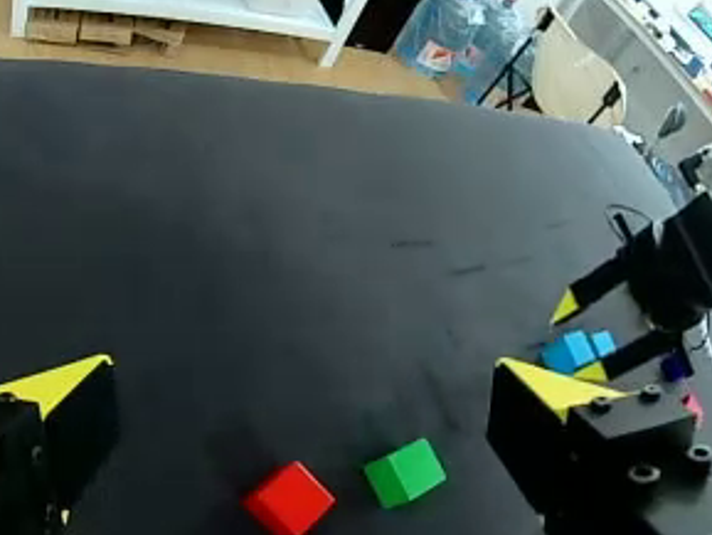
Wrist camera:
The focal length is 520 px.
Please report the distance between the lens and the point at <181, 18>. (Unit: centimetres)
The distance between the lens and the point at <181, 18> is 137.8 cm.

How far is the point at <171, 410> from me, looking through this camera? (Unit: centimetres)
Relative to the camera, the point at <171, 410> sits at a depth of 26.2 cm.

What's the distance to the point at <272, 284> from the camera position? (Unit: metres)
From where the picture was taken, the point at <272, 284> is about 0.337 m away.

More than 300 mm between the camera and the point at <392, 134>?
yes

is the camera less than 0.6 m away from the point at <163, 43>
no

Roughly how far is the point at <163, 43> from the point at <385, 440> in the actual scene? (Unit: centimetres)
Going straight from the point at <163, 43> to the point at <385, 440> covers 150.0 cm.

